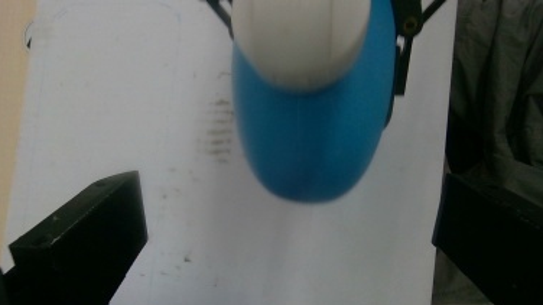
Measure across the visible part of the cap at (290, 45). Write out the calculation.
True size ≈ 3.1 cm
Edges: (239, 45), (361, 45)
Size in pixels = 361 - 239 = 122 px
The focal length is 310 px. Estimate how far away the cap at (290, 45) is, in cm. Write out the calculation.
Distance = focal length × true size / size in pixels = 310 × 3.1 / 122 = 7.9 cm
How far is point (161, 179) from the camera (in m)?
0.36
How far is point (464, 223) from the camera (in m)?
0.08
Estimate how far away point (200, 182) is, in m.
0.35
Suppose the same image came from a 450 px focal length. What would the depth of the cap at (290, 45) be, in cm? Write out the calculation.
Distance = focal length × true size / size in pixels = 450 × 3.1 / 122 = 11.4 cm
